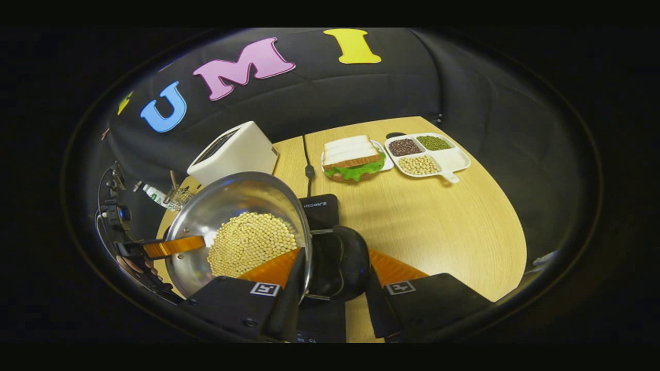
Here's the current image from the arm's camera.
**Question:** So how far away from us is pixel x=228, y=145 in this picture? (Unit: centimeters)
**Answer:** 21.2

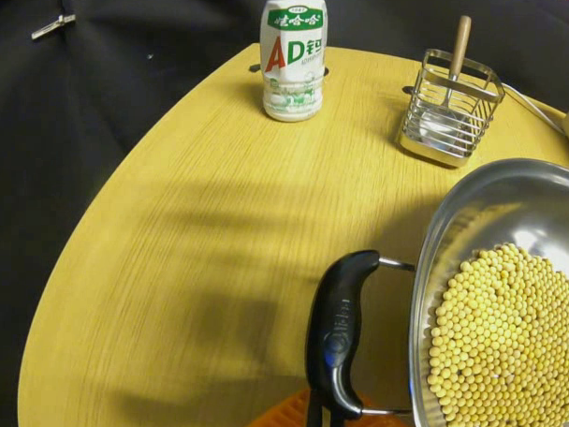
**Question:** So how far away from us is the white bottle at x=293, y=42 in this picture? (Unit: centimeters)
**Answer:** 22.7

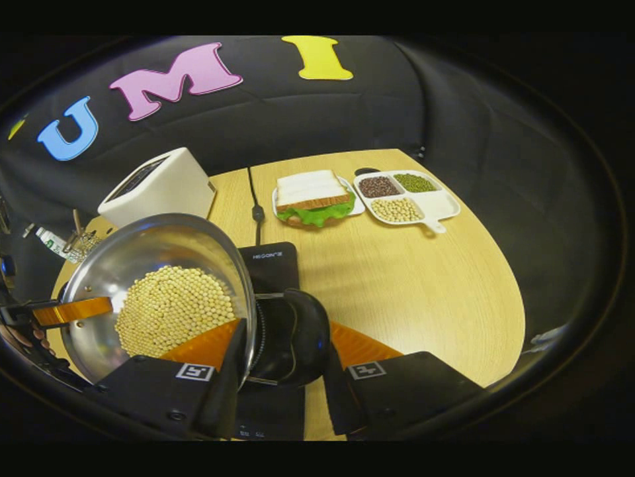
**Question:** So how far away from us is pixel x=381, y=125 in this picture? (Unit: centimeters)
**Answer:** 51.4

